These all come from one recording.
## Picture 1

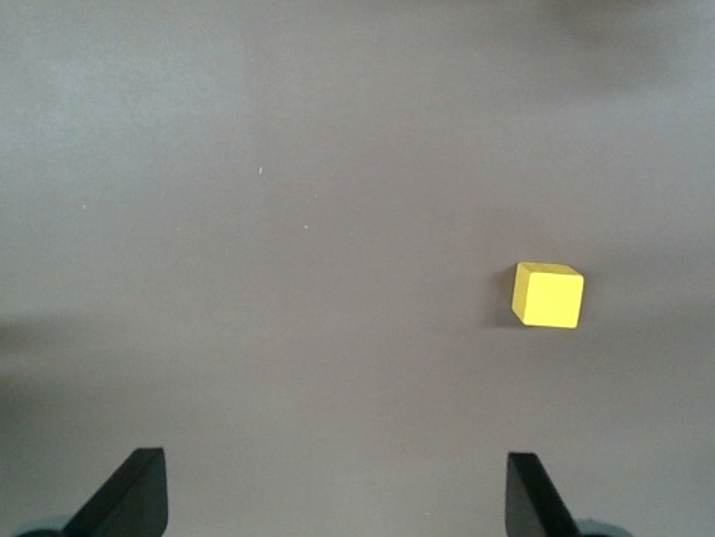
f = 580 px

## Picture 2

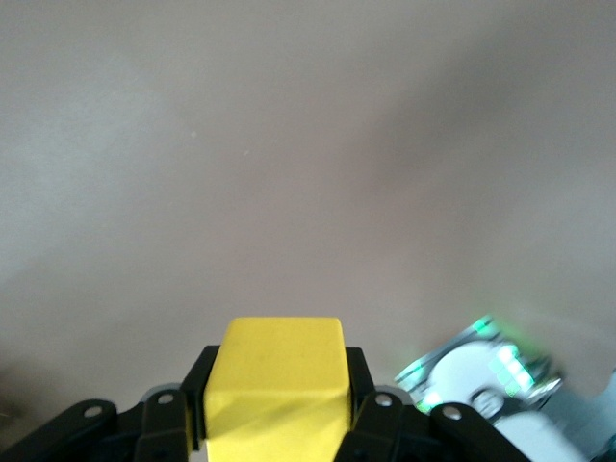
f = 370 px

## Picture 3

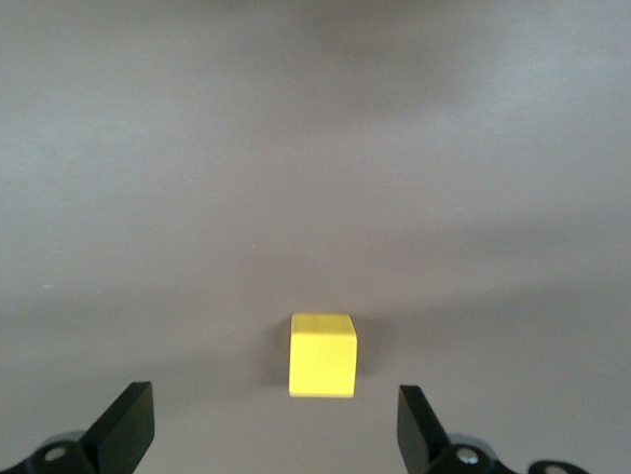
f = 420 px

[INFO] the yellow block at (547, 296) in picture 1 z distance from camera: 51 cm.
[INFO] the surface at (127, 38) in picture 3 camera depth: 32 cm.
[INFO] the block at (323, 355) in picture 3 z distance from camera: 31 cm.
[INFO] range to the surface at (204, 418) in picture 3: 36 cm.
